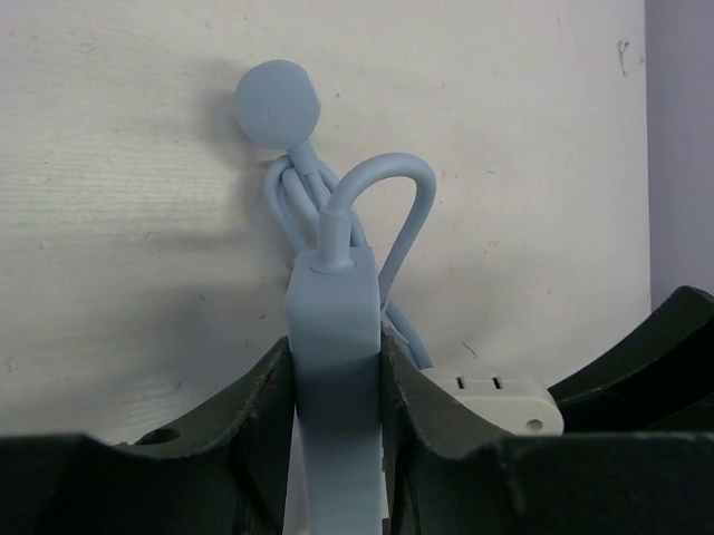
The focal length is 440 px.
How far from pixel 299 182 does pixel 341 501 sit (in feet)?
0.470

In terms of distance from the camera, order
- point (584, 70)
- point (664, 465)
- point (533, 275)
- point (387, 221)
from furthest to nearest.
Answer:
point (584, 70)
point (533, 275)
point (387, 221)
point (664, 465)

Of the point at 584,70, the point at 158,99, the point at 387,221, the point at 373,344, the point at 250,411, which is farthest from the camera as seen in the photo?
the point at 584,70

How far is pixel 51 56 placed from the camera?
6.37 inches

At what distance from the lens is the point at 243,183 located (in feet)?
0.698

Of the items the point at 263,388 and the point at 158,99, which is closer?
the point at 263,388

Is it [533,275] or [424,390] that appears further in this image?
[533,275]

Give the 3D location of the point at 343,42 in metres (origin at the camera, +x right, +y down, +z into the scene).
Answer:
(-0.012, -0.133, 0.252)

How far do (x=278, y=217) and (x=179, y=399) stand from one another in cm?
9.6

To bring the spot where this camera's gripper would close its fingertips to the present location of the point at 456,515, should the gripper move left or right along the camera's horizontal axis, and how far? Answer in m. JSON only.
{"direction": "right", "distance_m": 0.018}

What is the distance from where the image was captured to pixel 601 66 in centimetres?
49.8

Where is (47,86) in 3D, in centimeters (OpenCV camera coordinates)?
(-11.9, -6.9, 16.1)

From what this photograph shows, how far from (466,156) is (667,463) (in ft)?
1.048

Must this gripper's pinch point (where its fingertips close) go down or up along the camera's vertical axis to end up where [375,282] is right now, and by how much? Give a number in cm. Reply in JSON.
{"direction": "up", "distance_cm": 2.1}

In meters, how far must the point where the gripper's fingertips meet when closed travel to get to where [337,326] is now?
0.029

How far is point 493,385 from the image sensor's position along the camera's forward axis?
0.149 meters

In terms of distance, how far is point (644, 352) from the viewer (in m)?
0.161

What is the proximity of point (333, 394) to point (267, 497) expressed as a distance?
0.051 meters

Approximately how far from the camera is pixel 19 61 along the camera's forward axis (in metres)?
0.156

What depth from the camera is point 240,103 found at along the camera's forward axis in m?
0.182

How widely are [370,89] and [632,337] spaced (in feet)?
0.645

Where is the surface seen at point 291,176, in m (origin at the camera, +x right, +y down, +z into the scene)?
(-0.036, -0.047, 0.214)

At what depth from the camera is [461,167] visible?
0.325 meters

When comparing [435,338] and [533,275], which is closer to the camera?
[435,338]

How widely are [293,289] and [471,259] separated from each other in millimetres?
236

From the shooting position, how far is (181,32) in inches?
7.58

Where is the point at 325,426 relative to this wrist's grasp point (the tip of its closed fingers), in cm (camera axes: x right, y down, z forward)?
(-0.4, 2.3, -1.7)
